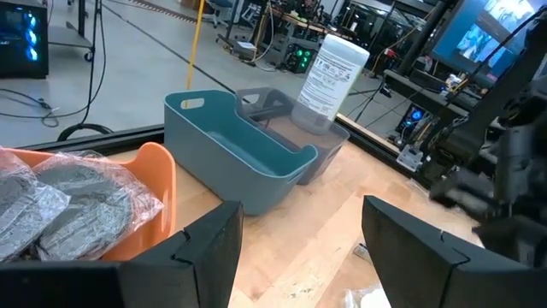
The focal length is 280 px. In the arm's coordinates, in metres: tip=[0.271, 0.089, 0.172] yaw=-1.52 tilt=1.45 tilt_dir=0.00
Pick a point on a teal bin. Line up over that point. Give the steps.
Teal bin: at (248, 168)
Where the gripper would land: below the image
Error right in the image ≈ -0.006 m
Error up in the image ≈ 0.175 m
Image right, in the arm's axes = (cos(yaw), sin(yaw)) = (cos(-1.52), sin(-1.52)) = (0.051, -0.999)
Image up, in the arm's axes = (-sin(yaw), cos(yaw)) = (0.999, 0.051)
Move = error right × image right + error up × image up = -0.006 × (0.051, -0.999) + 0.175 × (0.999, 0.051) = (0.175, 0.015) m
Goal = tip + move = (0.271, 0.089) + (0.175, 0.015) = (0.446, 0.104) m
Length of the move = √(0.175² + 0.015²) = 0.176 m
Already lined up (within 0.02 m)? 0.176 ≥ 0.02, so no
